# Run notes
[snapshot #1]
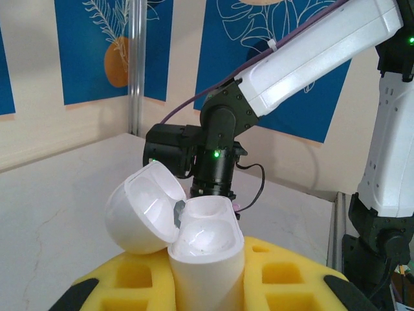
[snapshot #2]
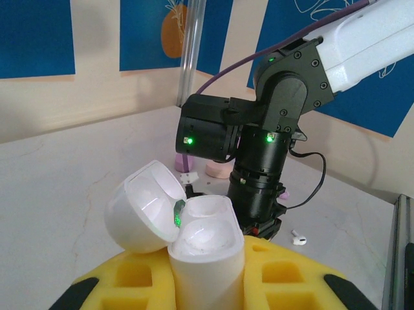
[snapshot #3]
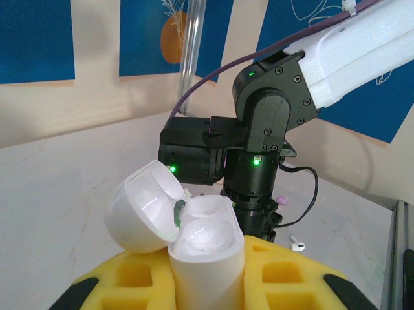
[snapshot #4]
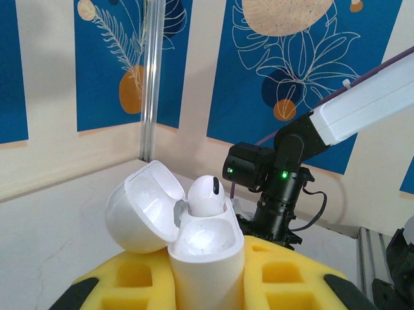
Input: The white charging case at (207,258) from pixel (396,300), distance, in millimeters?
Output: 473
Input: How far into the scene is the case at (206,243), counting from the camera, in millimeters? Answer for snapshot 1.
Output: 67
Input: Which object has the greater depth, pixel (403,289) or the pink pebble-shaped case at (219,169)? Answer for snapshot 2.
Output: pink pebble-shaped case at (219,169)
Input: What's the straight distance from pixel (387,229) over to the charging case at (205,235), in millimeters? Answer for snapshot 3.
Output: 601
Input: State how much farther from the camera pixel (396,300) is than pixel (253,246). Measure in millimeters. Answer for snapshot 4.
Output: 306
